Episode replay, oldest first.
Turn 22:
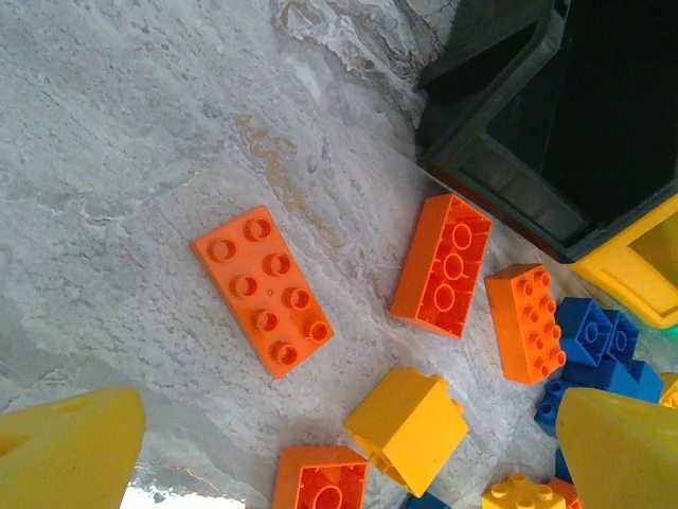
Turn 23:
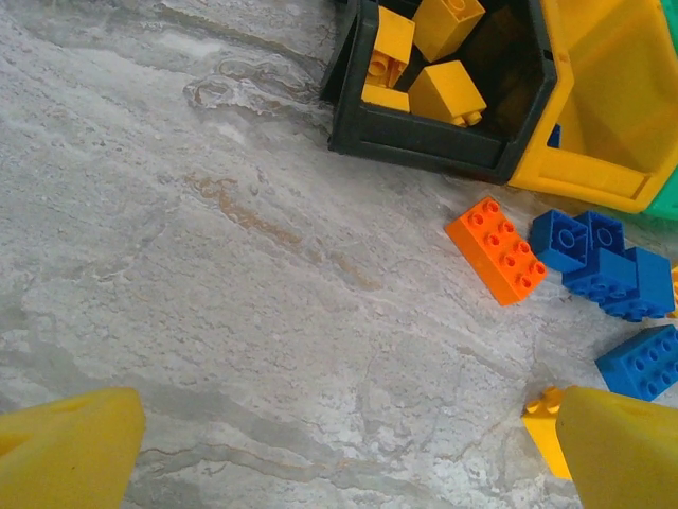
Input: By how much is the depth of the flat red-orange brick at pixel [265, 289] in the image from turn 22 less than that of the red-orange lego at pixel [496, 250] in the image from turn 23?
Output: 3.6 inches
